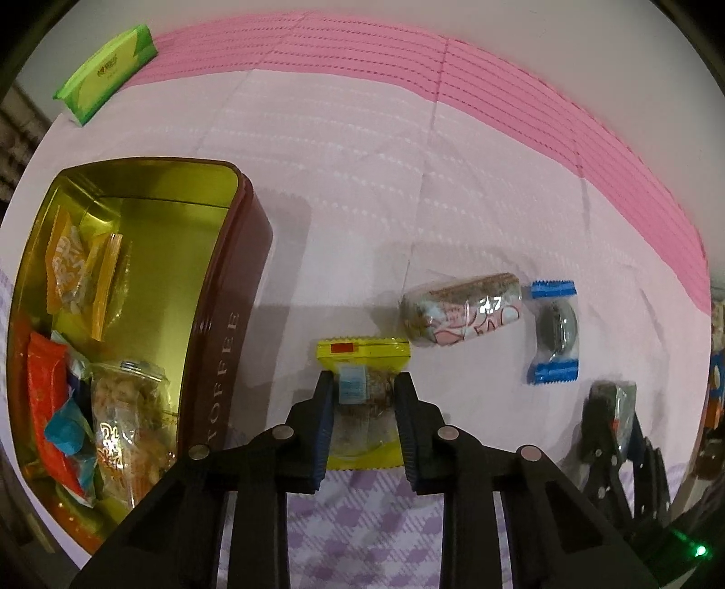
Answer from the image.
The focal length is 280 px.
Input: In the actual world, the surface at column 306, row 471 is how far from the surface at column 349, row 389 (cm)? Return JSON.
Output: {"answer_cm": 4.8}
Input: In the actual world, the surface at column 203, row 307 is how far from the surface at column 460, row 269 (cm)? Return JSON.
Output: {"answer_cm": 12.4}
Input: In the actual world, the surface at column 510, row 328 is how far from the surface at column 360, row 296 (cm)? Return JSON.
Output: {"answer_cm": 8.6}
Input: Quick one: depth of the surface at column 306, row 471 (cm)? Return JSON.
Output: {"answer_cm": 6.4}
